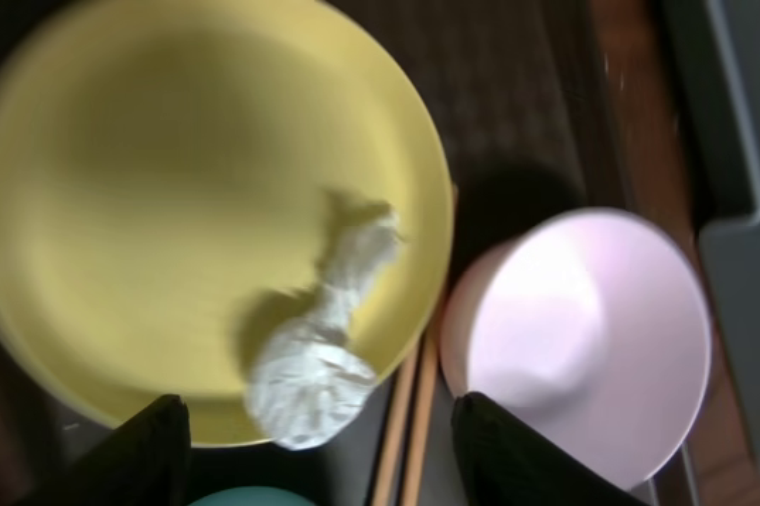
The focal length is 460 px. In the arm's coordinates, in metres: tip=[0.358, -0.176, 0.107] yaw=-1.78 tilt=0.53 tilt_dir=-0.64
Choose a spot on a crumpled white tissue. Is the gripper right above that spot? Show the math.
Crumpled white tissue: pixel (314, 359)
Where the gripper would land: (259, 342)
Offset right in the image ≈ 0.020 m
Offset up in the image ≈ -0.005 m
Image right, in the arm's axes = (cos(yaw), sin(yaw)) = (cos(-1.78), sin(-1.78)) = (-0.208, -0.978)
Image up, in the arm's axes = (-sin(yaw), cos(yaw)) = (0.978, -0.208)
Move = offset right · image right + offset up · image up = 0.020 · (-0.208, -0.978) + (-0.005) · (0.978, -0.208) = (-0.009, -0.019) m
Target = tip + move = (0.358, -0.176) + (-0.009, -0.019) = (0.349, -0.195) m
Length of the move = √((-0.009)² + (-0.019)²) = 0.021 m
Lined up (within 0.02 m)? 0.021 ≥ 0.02, so no
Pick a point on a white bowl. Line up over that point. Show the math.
White bowl: pixel (583, 339)
Where the gripper would land: (259, 342)
Offset right in the image ≈ 0.170 m
Offset up in the image ≈ -0.006 m
Image right, in the arm's axes = (cos(yaw), sin(yaw)) = (cos(-1.78), sin(-1.78)) = (-0.208, -0.978)
Image up, in the arm's axes = (-sin(yaw), cos(yaw)) = (0.978, -0.208)
Move = offset right · image right + offset up · image up = 0.170 · (-0.208, -0.978) + (-0.006) · (0.978, -0.208) = (-0.041, -0.165) m
Target = tip + move = (0.358, -0.176) + (-0.041, -0.165) = (0.317, -0.341) m
Length of the move = √((-0.041)² + (-0.165)²) = 0.170 m
Lined up to begin with (within 0.02 m)? 0.170 ≥ 0.02, so no
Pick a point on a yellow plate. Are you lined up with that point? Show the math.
Yellow plate: pixel (145, 184)
Where the gripper would land: (259, 342)
Offset right in the image ≈ -0.047 m
Offset up in the image ≈ 0.066 m
Image right, in the arm's axes = (cos(yaw), sin(yaw)) = (cos(-1.78), sin(-1.78)) = (-0.208, -0.978)
Image up, in the arm's axes = (-sin(yaw), cos(yaw)) = (0.978, -0.208)
Move = offset right · image right + offset up · image up = -0.047 · (-0.208, -0.978) + 0.066 · (0.978, -0.208) = (0.074, 0.032) m
Target = tip + move = (0.358, -0.176) + (0.074, 0.032) = (0.432, -0.144) m
Length of the move = √(0.074² + 0.032²) = 0.081 m
Lined up (within 0.02 m)? 0.081 ≥ 0.02, so no
